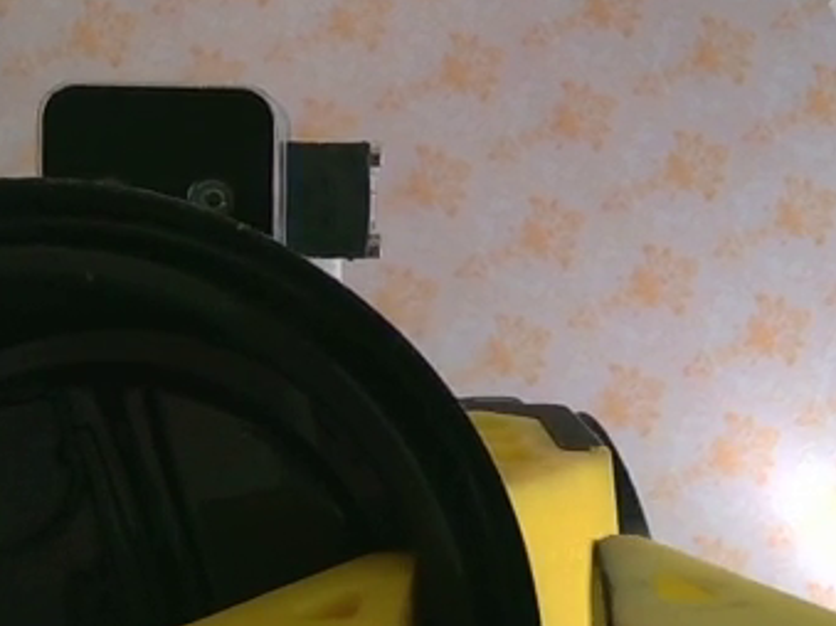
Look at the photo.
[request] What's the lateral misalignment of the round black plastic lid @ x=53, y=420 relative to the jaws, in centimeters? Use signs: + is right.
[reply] -4.7
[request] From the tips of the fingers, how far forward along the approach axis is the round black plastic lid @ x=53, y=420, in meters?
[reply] 0.008
